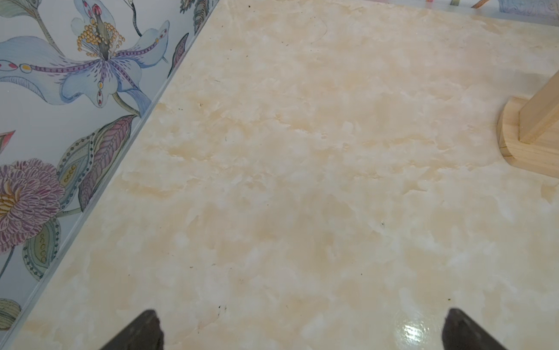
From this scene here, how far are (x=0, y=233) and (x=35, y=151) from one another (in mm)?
83

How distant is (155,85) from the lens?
461 mm

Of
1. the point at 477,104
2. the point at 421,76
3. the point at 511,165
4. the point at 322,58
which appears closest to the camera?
the point at 511,165

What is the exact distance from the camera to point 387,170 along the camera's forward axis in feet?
1.026

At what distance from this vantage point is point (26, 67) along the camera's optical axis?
318mm

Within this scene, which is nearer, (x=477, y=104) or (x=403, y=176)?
(x=403, y=176)

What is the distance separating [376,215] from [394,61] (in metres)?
0.209

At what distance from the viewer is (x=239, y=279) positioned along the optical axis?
285 mm

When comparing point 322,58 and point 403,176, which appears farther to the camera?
point 322,58

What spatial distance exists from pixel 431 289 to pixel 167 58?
47.0cm

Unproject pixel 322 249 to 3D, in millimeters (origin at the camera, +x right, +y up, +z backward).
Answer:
(44, -68, -287)

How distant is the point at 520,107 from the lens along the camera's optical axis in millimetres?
315

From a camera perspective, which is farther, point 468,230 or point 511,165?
point 511,165

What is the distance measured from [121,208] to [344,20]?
14.99 inches

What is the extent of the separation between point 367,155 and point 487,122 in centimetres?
15.1

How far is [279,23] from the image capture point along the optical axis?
43.6 centimetres

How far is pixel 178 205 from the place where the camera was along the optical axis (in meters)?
0.326

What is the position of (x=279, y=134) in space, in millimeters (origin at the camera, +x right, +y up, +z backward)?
(2, 46, -349)

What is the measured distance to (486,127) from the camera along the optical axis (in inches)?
12.59

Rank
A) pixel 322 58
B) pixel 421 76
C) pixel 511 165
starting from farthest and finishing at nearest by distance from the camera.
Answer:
pixel 322 58, pixel 421 76, pixel 511 165

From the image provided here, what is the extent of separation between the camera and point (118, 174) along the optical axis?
13.94 inches

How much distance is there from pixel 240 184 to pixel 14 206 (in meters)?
0.234

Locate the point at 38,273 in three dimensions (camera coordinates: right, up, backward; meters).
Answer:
(-0.269, -0.103, -0.356)
